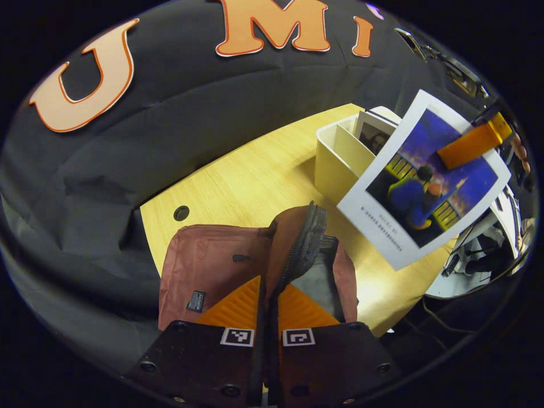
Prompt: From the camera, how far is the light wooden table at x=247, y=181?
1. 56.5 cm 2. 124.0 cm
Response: 1

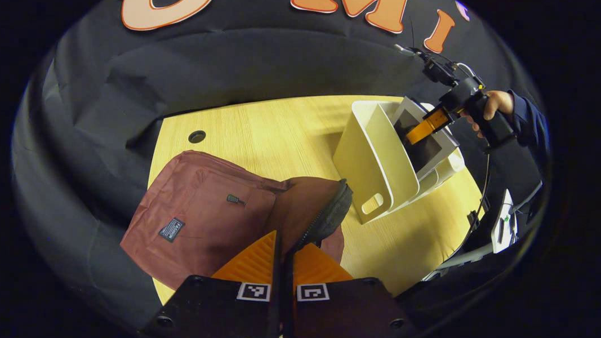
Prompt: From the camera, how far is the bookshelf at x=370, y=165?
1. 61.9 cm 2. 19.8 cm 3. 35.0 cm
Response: 3

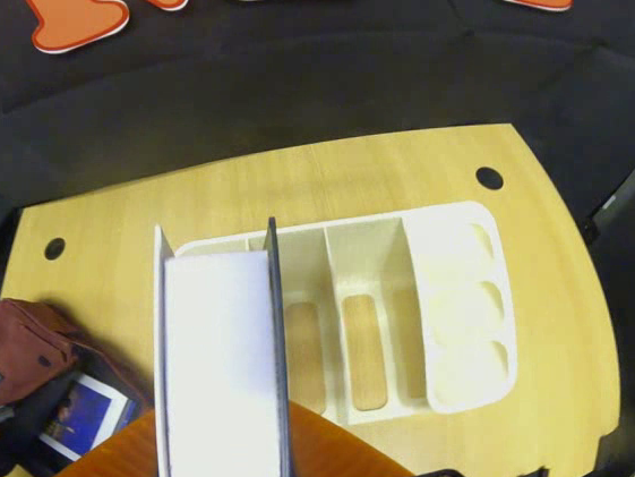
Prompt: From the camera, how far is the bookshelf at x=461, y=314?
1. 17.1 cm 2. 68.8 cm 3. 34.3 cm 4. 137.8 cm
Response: 3

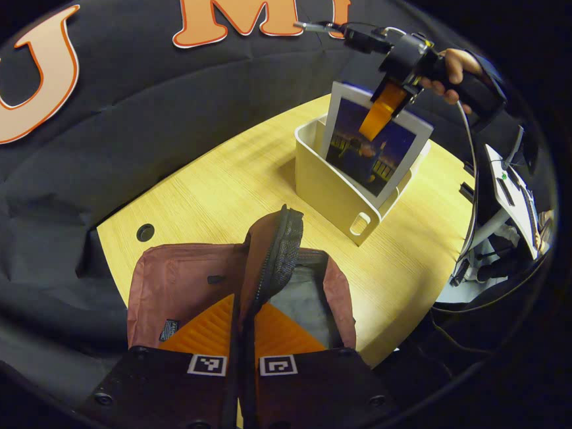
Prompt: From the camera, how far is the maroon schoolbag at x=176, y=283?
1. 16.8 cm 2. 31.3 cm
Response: 2

